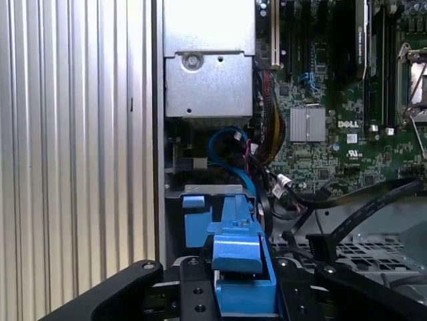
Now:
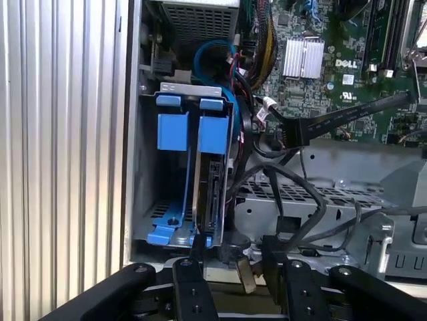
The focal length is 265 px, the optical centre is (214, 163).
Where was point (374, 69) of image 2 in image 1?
[376, 129]
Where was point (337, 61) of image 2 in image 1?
[339, 122]
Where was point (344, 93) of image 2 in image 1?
[350, 152]
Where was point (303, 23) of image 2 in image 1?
[303, 92]
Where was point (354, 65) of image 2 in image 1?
[356, 125]
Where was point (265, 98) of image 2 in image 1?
[279, 176]
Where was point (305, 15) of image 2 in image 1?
[303, 84]
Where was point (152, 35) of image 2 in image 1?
[172, 138]
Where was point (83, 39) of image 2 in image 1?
[98, 122]
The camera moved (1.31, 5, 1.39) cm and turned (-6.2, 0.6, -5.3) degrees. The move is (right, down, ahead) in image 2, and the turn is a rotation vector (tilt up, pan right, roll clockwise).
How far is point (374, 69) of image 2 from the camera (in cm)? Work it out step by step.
Match in image 1: (376, 129)
Lens distortion: small
Corrected for the turn = (376, 129) rotated by (6.2, -0.6, 5.3) degrees = (379, 115)
Parallax in y = 115 - 69 = 46 px
Pixels from centre = 115 - 163 = -48 px
Depth = (focal length * move down - pixels from centre * move ahead) / parallax = (265 * 5 - (-48) * 1.39) / 46 = (1325 - (-66.72)) / 46 = 1391.72 / 46 = 30.3 cm
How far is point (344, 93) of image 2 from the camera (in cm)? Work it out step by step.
Match in image 1: (350, 152)
Lens distortion: small
Corrected for the turn = (350, 152) rotated by (6.2, -0.6, 5.3) degrees = (349, 136)
Parallax in y = 136 - 93 = 43 px
Pixels from centre = 136 - 163 = -27 px
Depth = (focal length * move down - pixels from centre * move ahead) / parallax = (265 * 5 - (-27) * 1.39) / 43 = (1325 - (-37.53)) / 43 = 1362.53 / 43 = 31.7 cm
